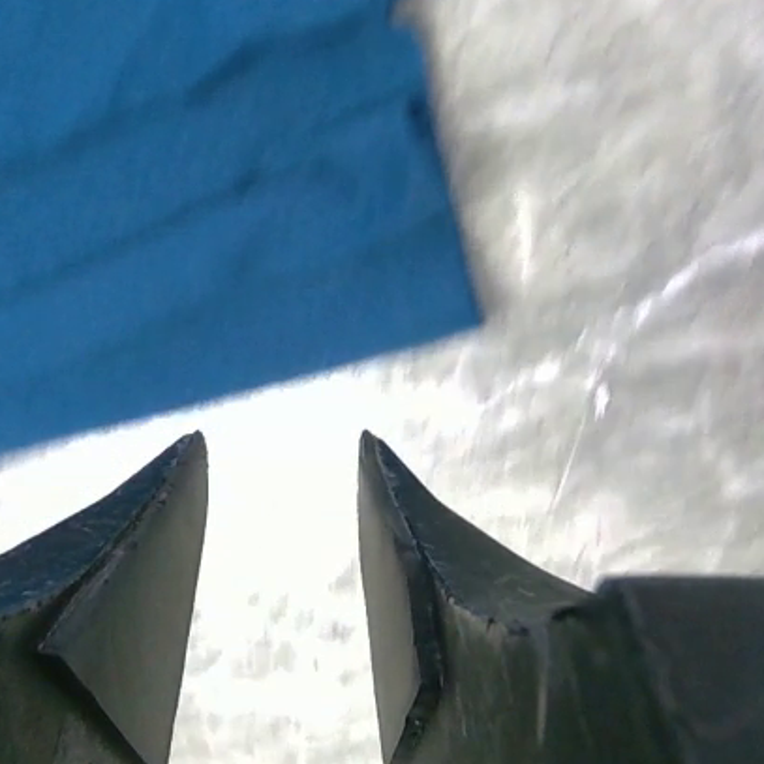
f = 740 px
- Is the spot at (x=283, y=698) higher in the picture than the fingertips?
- No.
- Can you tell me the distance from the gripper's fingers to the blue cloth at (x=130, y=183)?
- Looks like 14.2cm.
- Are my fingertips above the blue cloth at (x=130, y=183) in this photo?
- No.
